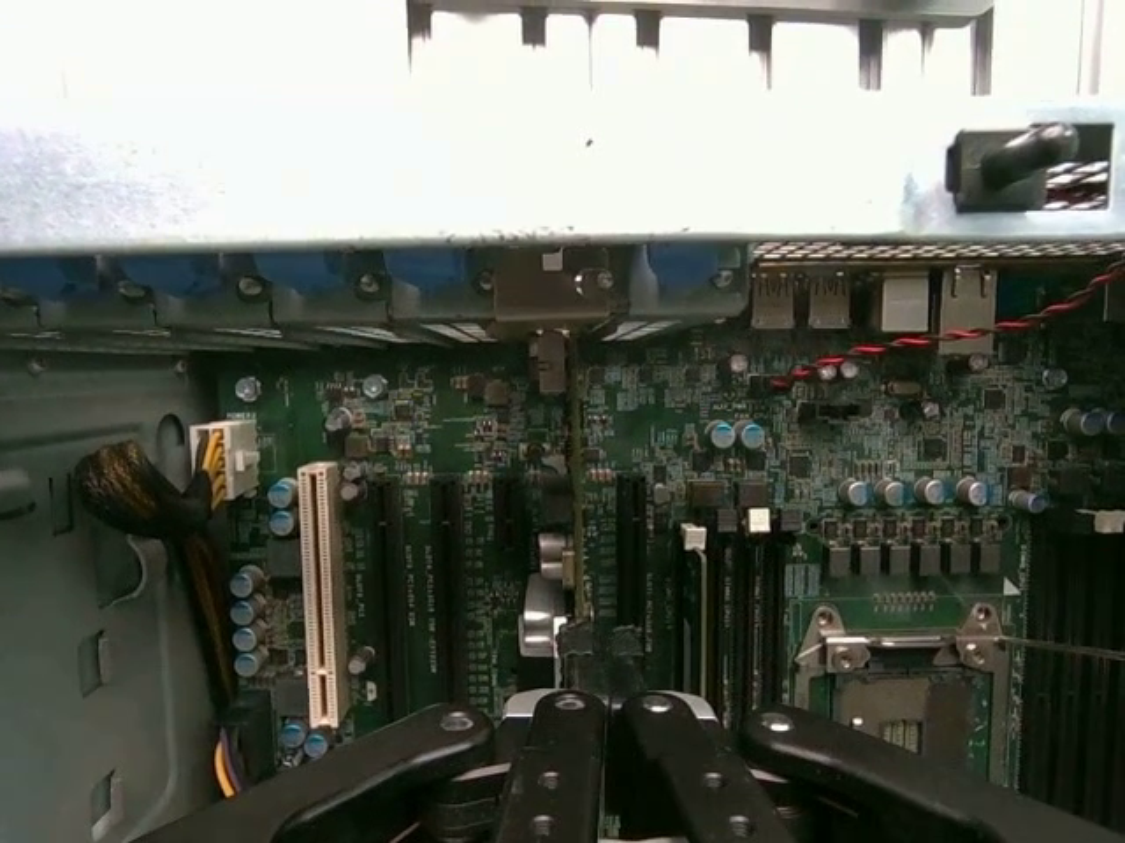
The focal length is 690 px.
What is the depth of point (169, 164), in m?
0.078
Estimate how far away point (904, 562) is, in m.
0.232
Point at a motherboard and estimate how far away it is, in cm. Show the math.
Location: (805, 540)
Opposite edges: (229, 527), (1036, 527)
Span in pixels = 1036 − 229 = 807 px
True span ≈ 27.7 cm
Depth = focal length × true span / span in pixels = 690 × 27.7 / 807 = 23.7 cm
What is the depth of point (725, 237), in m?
0.081
